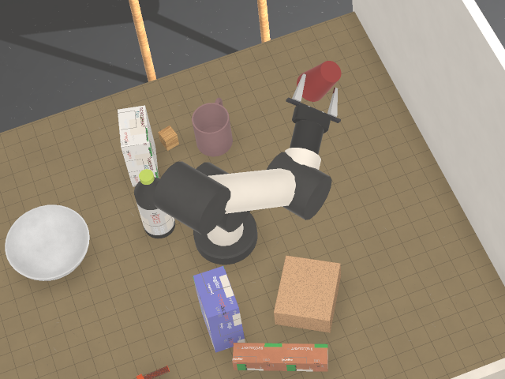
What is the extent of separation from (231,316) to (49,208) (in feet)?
1.708

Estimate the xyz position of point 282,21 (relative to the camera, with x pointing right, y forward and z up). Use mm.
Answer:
(101, 4200, 557)

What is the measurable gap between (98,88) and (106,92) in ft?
0.112

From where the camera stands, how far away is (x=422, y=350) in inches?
101.15

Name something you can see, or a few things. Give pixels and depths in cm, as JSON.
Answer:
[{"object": "bolt", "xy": [154, 373], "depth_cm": 256.6}, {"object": "box", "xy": [280, 357], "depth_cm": 254.0}]

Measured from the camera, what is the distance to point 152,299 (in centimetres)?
267.4

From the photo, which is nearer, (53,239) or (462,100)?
(462,100)

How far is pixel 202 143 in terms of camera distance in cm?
281.5

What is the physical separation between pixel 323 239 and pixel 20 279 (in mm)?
658

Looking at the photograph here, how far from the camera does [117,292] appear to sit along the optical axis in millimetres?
2689

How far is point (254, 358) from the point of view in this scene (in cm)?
254.2

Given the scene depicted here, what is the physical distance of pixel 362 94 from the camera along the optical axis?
291.0cm

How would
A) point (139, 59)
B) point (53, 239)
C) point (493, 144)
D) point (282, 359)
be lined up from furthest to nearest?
point (139, 59), point (53, 239), point (282, 359), point (493, 144)

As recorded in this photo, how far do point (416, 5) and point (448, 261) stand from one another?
1.786 ft

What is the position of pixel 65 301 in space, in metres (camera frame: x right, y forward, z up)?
(-0.397, 2.687, -0.237)

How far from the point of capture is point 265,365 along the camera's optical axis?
2.546m

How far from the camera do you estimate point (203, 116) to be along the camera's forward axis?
111.93 inches

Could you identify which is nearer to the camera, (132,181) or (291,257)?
(291,257)
